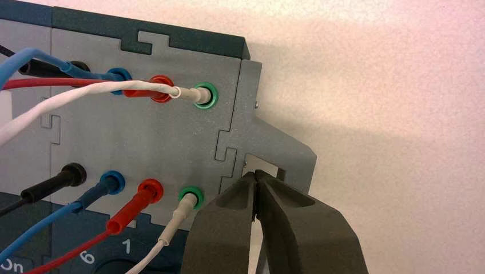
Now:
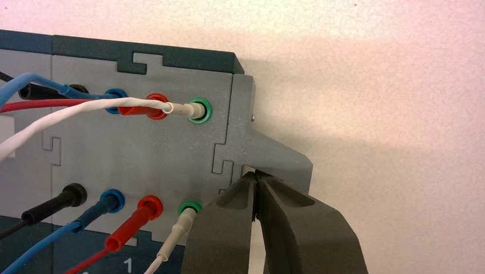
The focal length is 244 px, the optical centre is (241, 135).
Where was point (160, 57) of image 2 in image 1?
[167, 37]
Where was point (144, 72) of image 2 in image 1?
[149, 52]
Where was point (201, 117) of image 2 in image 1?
[207, 103]
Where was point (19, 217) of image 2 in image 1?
[18, 194]
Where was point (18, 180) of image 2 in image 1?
[17, 159]
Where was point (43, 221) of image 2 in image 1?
[43, 199]
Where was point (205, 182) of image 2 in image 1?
[207, 166]
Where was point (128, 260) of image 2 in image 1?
[127, 241]
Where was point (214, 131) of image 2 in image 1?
[218, 114]
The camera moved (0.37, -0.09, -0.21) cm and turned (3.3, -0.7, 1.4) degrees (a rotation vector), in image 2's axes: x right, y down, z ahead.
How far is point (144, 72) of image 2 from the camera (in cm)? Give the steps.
Same point in image 1: (149, 52)
Lens distortion: small
With the camera's turn undone = (149, 52) rotated by (-3.3, 0.7, -1.4) degrees = (152, 70)
Parallax in x = 152 - 144 = 8 px, too small to triangulate
Estimated depth ≈ 11.7 cm
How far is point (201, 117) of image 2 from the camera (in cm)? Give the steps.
Same point in image 1: (207, 103)
Lens distortion: small
With the camera's turn undone = (207, 103) rotated by (-3.3, 0.7, -1.4) degrees = (210, 118)
Parallax in x = 210 - 201 = 9 px, too small to triangulate
Estimated depth ≈ 11.9 cm
